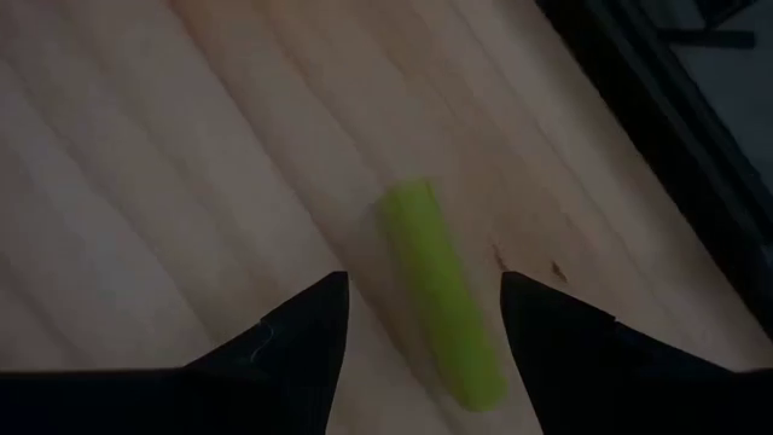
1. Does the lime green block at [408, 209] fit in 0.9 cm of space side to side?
no
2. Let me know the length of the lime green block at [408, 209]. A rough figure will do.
Roughly 9 cm at its longest.
